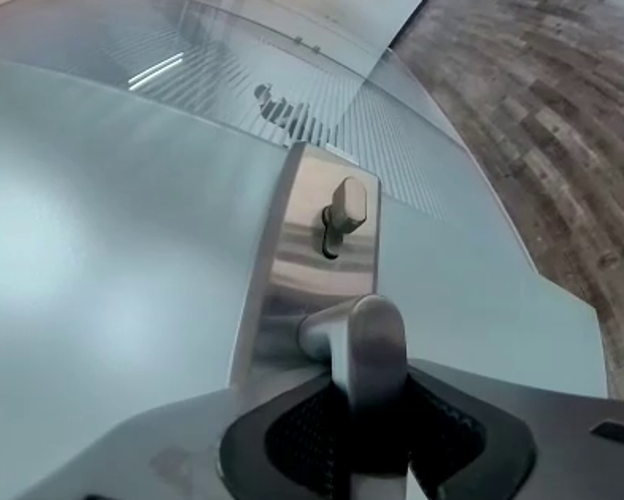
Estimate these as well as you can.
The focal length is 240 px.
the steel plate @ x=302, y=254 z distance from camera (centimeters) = 12.9
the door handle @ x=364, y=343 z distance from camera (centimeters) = 8.1
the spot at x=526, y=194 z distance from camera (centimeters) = 79.4
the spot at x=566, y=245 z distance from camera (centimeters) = 59.1
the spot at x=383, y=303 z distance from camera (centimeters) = 8.5
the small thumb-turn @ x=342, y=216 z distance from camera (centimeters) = 12.3
